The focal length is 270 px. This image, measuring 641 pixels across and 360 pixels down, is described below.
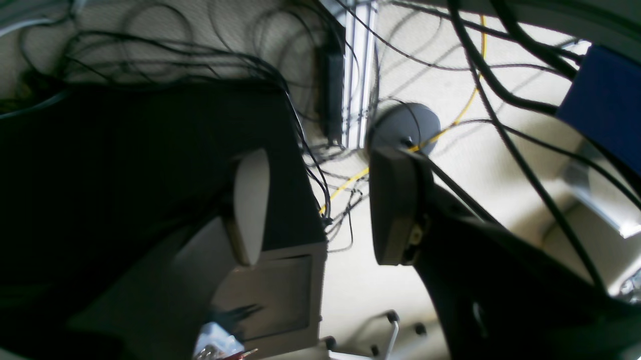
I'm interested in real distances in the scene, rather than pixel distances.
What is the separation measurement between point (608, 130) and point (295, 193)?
9.53 inches

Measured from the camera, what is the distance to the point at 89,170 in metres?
0.335

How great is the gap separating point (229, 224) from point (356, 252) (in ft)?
2.932

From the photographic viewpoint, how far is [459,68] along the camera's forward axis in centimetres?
70.6

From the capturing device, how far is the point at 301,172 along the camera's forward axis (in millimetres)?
325

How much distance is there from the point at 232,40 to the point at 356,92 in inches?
11.56

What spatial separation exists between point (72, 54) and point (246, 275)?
24.20 inches

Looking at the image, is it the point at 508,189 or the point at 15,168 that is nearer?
the point at 15,168

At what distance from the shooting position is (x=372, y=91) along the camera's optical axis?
0.672 metres

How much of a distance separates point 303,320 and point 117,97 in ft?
1.699

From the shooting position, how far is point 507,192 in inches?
41.93

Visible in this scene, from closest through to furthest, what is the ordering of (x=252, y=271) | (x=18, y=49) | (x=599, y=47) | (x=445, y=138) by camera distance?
(x=599, y=47)
(x=252, y=271)
(x=18, y=49)
(x=445, y=138)

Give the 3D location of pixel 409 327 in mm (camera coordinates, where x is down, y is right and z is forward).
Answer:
(693, 398, 1294)

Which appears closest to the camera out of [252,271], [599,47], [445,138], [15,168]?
[599,47]

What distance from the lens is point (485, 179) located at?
3.288ft

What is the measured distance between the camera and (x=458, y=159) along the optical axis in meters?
0.926

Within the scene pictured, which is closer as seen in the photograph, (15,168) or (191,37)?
(15,168)

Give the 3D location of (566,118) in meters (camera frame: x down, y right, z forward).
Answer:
(-0.037, 0.139, 0.155)

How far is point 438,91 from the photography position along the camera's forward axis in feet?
2.414

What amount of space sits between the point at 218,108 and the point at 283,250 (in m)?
0.341

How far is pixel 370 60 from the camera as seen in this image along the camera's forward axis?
61.9 cm

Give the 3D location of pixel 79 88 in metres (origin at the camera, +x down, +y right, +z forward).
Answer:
(-0.193, -0.500, 0.545)

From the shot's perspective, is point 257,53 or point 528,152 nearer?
point 257,53
